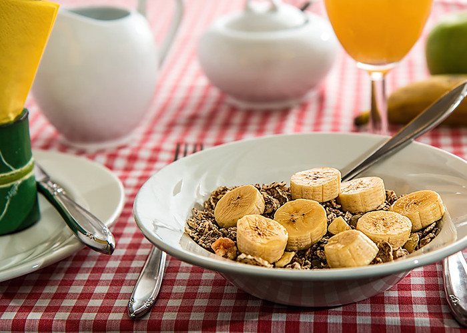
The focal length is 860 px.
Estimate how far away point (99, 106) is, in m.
0.73
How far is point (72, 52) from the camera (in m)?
0.70
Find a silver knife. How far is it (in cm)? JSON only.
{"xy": [75, 215], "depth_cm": 55.0}
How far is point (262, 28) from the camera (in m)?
0.80
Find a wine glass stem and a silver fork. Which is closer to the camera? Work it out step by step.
Wine glass stem: at (378, 104), depth: about 68.8 cm
Silver fork: at (153, 265), depth: about 52.4 cm
Compare the depths: 52.4 < 68.8
Answer: silver fork
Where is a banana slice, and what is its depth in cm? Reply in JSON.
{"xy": [385, 227], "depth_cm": 47.5}
